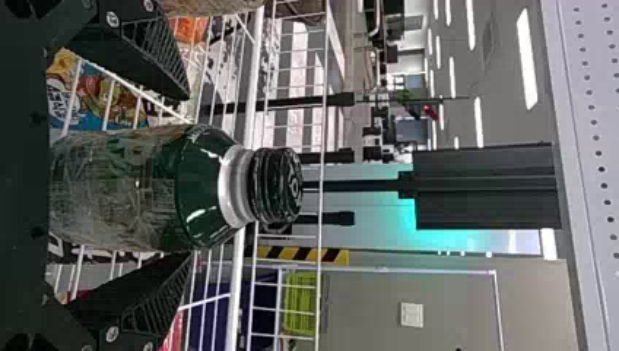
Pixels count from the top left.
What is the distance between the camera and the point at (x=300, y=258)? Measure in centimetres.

~201.3 centimetres.

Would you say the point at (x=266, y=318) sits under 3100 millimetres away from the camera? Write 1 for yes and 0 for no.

1

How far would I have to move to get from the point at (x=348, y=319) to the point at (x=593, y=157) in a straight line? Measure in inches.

~71.5 inches.

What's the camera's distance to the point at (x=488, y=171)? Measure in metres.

~1.202 metres.

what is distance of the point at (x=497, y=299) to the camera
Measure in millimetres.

~1631 millimetres.

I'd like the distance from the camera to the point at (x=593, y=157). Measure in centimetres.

~30.5 centimetres.

